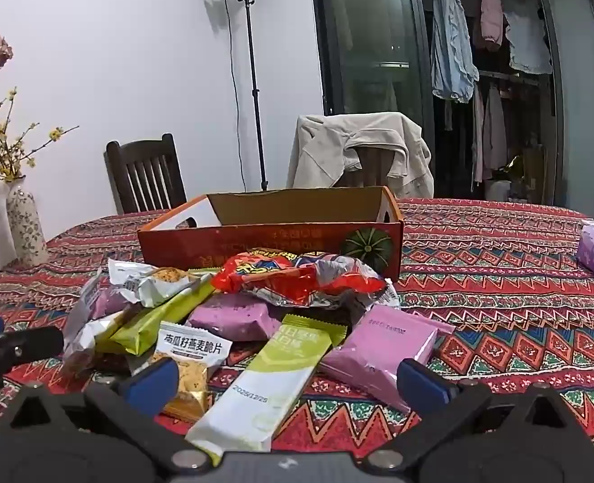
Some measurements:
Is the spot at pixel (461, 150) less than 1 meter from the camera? Nope.
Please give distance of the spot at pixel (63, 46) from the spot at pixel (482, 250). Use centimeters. ~116.6 centimeters.
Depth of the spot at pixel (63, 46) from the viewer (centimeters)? ~68.8 centimeters.
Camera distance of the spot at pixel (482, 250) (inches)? ~17.3 inches.
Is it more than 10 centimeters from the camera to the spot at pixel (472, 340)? Yep.
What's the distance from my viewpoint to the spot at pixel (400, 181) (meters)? ~1.238 meters.
